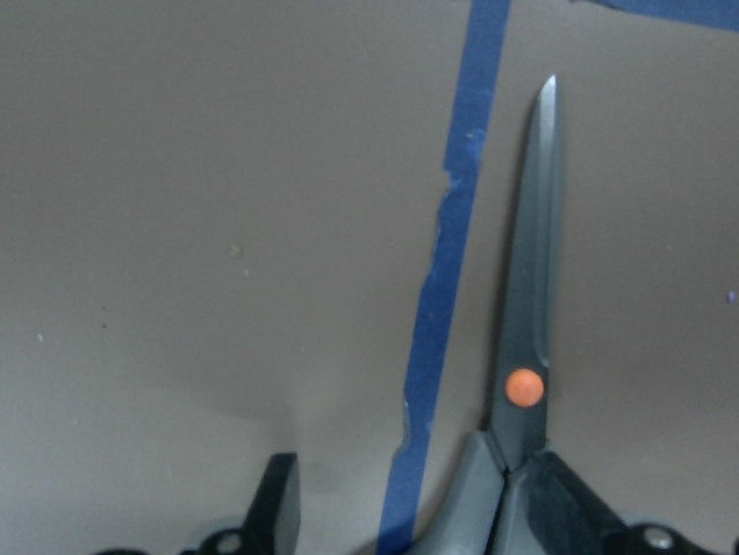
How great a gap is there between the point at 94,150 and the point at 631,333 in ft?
0.508

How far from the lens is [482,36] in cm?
14.1

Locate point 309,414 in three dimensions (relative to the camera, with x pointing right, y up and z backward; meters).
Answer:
(-0.017, -0.039, -0.154)

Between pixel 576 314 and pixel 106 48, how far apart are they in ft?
0.475

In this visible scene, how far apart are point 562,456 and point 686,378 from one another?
0.041 metres

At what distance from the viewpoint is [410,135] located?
144 mm

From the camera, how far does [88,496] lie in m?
0.156

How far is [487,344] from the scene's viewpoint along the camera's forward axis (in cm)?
15.2

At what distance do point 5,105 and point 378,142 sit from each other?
9.9cm

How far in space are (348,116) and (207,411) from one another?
9.1 centimetres

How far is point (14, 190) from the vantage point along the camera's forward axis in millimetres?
145

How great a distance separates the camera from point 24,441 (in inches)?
6.05

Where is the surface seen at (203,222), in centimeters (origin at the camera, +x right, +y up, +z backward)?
(-4.5, 1.5, -14.6)

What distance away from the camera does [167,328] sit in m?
0.150

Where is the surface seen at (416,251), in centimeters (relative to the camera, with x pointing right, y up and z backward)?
(1.3, 0.7, -14.8)

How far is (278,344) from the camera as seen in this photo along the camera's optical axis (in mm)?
151

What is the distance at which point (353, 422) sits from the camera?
154 millimetres

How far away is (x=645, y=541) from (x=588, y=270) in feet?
0.231
